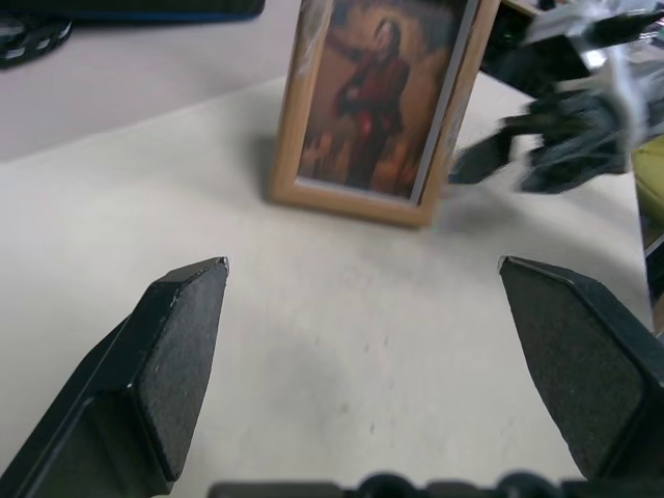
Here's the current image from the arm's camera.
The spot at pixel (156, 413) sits 6.3 cm from the camera.
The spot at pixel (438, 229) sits 28.9 cm from the camera.
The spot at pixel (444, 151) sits 26.2 cm from the camera.
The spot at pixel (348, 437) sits 16.4 cm from the camera.
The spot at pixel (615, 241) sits 35.8 cm from the camera.
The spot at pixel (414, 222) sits 27.3 cm from the camera.
